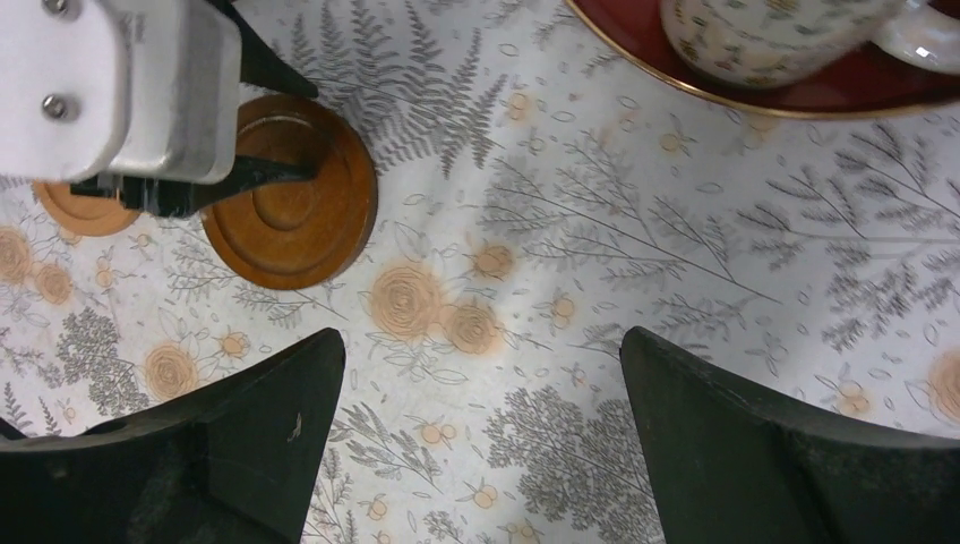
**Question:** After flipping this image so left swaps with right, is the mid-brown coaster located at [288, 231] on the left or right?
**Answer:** right

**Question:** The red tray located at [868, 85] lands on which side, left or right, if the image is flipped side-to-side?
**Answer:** left

